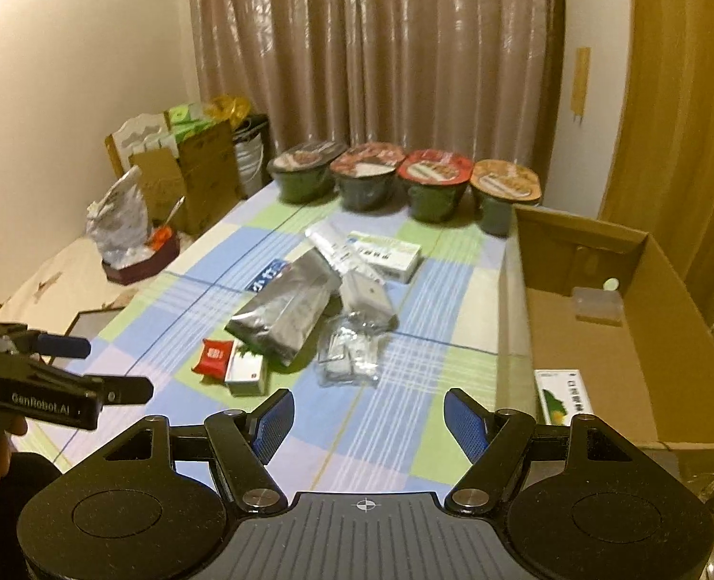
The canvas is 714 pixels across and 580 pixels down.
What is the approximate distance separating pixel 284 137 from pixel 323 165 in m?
1.13

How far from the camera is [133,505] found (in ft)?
0.15

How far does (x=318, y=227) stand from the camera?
524mm

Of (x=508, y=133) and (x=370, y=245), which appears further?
(x=508, y=133)

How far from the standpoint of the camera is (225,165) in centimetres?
133.1

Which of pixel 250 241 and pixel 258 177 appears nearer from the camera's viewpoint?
pixel 250 241

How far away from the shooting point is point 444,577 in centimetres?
3.7

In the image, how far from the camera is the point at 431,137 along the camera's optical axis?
150.1 cm

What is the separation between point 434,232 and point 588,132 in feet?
1.97

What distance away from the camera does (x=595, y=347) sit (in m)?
0.38

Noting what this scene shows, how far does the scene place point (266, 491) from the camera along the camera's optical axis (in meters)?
0.06

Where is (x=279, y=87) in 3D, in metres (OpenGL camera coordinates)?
(-0.372, 0.976, -1.485)

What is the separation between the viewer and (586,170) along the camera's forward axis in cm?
75.8

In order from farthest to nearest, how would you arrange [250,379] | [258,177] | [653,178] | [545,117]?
[258,177] > [545,117] > [653,178] > [250,379]

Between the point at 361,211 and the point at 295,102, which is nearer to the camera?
the point at 361,211

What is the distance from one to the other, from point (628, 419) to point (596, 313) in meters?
0.16

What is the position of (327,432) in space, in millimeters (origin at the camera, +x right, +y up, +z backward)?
(-29, -140, -331)

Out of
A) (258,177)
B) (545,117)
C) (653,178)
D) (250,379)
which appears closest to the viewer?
(250,379)

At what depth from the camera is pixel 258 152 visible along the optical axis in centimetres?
154.1

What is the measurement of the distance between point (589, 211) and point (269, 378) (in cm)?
80.5

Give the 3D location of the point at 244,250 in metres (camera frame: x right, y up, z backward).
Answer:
(-0.191, 0.068, -0.585)

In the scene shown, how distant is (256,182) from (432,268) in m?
1.25

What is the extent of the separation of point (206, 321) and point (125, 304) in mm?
665
